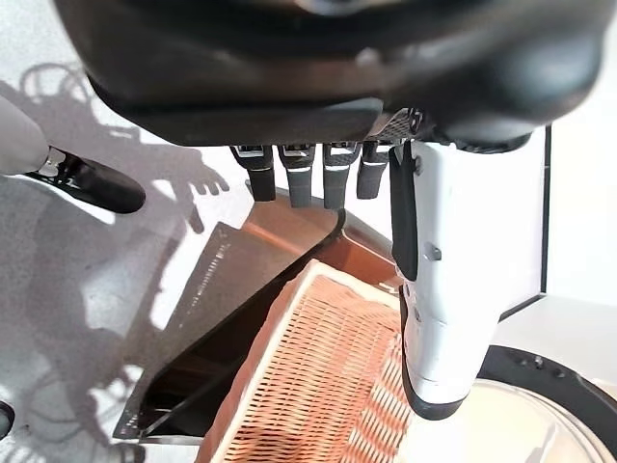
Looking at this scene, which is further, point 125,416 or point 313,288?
point 125,416

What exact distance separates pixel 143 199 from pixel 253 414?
31.9cm

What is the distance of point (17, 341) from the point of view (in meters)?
0.372

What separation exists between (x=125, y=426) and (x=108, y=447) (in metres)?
0.031

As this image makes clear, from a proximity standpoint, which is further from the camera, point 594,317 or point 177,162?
point 594,317

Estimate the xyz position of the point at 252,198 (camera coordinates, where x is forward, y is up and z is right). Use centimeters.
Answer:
(53.2, 4.8, -11.1)

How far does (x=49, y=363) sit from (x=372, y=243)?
1.412 feet

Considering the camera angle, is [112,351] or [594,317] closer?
[112,351]

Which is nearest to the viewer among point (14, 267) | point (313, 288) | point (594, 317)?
point (313, 288)

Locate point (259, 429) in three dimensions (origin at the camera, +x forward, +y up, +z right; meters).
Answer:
(0.290, -0.190, -0.053)

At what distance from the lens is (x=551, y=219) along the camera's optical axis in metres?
1.129

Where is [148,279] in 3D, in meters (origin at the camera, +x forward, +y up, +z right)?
(0.448, -0.076, -0.242)

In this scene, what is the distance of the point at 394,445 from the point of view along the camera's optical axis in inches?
13.23

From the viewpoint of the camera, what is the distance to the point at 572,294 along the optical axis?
1091mm

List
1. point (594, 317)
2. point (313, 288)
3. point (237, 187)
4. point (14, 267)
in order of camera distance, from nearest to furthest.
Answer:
point (313, 288), point (14, 267), point (237, 187), point (594, 317)

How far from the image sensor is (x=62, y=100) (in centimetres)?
38.5

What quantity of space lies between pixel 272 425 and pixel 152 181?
1.159ft

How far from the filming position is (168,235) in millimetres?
460

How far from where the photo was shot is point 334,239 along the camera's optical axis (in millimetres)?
289

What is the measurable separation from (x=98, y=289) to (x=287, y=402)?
0.299 metres

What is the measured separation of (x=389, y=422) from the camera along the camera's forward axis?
344mm

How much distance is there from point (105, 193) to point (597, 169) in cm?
133.6

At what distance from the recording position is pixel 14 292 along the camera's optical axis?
14.52 inches
